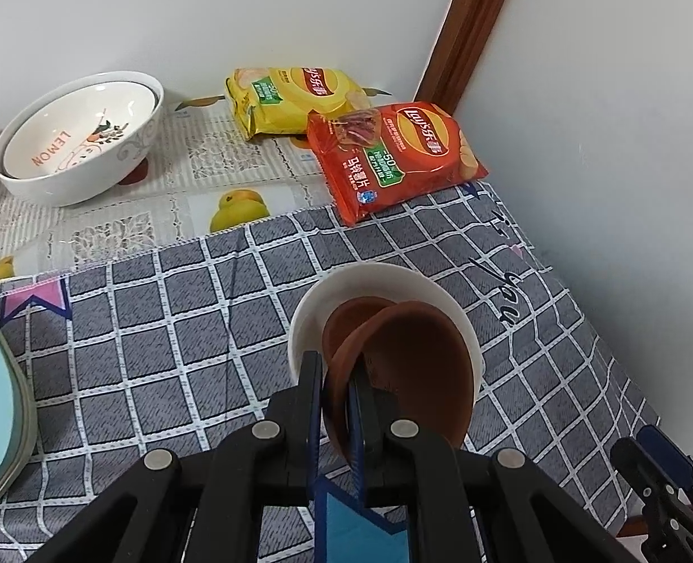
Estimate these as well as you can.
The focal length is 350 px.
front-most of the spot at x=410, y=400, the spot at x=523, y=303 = the spot at x=410, y=400
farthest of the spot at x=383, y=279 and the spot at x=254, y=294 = the spot at x=254, y=294
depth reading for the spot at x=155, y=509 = 0.05 meters
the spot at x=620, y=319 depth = 0.36 meters
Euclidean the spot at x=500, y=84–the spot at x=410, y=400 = 0.46 meters
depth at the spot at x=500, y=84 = 0.39 meters
